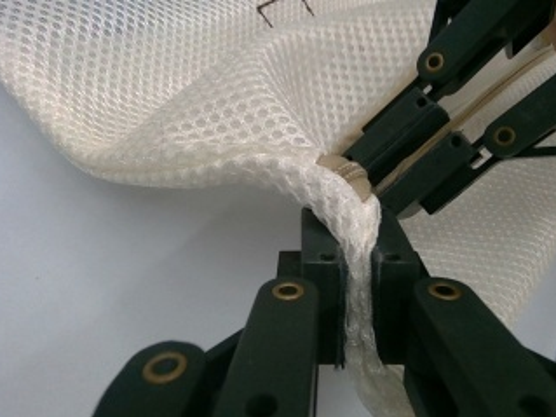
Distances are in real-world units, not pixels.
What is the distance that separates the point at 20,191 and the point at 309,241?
112mm

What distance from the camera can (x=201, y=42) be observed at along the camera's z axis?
168 mm

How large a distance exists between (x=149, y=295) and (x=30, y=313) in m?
0.033

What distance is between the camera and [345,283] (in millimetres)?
76

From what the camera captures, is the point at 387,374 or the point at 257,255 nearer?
the point at 387,374

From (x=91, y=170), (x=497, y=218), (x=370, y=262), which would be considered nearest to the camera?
(x=370, y=262)

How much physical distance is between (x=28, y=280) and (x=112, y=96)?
64mm

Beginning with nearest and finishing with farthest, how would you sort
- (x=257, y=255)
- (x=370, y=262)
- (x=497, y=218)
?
(x=370, y=262) < (x=257, y=255) < (x=497, y=218)

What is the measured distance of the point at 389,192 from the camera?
94 mm

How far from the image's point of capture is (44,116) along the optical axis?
0.372ft

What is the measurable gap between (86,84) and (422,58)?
10.4cm

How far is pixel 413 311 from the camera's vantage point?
2.44 inches

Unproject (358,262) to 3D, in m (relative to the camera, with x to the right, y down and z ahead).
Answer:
(0.016, 0.011, 0.076)

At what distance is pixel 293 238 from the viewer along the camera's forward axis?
0.141 metres

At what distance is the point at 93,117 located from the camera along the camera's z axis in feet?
0.401

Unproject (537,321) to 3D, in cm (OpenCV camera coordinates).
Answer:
(10.5, 4.6, 14.4)

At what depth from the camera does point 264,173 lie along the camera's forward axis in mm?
86

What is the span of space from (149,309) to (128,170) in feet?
0.148

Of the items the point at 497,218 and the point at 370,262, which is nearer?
the point at 370,262

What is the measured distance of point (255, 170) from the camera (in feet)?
0.284

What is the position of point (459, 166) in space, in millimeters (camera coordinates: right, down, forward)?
(49, -11, 99)

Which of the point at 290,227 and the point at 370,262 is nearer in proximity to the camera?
the point at 370,262

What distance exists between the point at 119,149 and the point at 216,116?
0.032 meters
